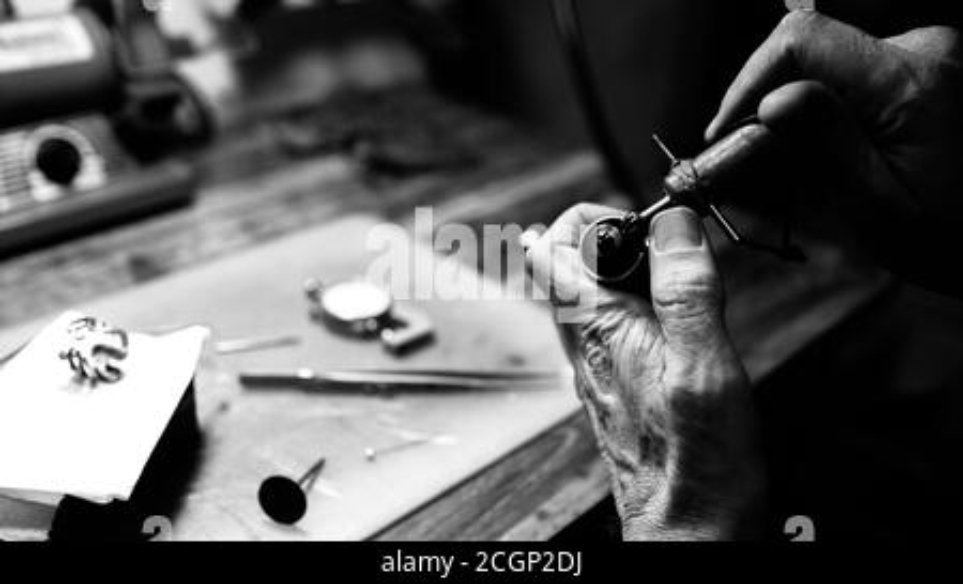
the silver ring @ (95, 351) real width	0.02 m
distance from camera to the metal tweezers	0.51 m
object length the metal tweezers	0.12 m
the round metal object @ (352, 306) size along longest axis	0.03 m
nearest to cam (the round metal object @ (352, 306)|the silver ring @ (95, 351))	the silver ring
